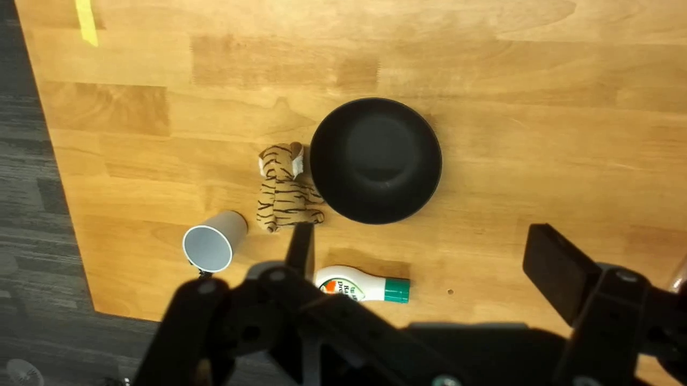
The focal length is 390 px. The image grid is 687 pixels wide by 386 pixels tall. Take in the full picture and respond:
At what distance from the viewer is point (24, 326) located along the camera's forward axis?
209.4 cm

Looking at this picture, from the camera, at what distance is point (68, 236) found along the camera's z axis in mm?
1811

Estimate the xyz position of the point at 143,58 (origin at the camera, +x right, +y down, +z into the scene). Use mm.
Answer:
(-300, -203, 586)

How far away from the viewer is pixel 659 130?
0.491m

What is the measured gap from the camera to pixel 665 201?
20.43 inches

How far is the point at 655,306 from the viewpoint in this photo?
0.364 ft

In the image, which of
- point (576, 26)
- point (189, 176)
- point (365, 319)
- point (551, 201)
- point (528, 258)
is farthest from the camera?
point (189, 176)

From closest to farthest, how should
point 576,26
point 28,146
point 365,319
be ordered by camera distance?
point 365,319 < point 576,26 < point 28,146

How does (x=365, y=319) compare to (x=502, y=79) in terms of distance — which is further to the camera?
(x=502, y=79)

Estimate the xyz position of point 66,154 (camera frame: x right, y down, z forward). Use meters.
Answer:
(-0.476, -0.069, 0.675)

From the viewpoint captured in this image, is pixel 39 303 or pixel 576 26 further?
pixel 39 303

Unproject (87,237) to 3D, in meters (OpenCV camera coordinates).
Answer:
(-0.479, 0.080, 0.733)

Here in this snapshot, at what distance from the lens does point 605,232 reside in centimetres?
54.8

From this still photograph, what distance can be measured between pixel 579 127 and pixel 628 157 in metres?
0.074

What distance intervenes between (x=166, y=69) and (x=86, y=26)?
13.4 cm

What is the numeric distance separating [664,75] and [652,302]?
494 mm

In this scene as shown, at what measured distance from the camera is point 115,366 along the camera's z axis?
206.8cm

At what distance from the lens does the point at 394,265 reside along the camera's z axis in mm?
629

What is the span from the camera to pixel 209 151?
62.0 centimetres

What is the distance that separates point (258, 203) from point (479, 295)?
36.9 centimetres

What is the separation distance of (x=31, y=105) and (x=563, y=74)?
6.283ft

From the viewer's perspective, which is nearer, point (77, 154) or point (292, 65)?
point (292, 65)

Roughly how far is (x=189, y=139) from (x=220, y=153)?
55 mm
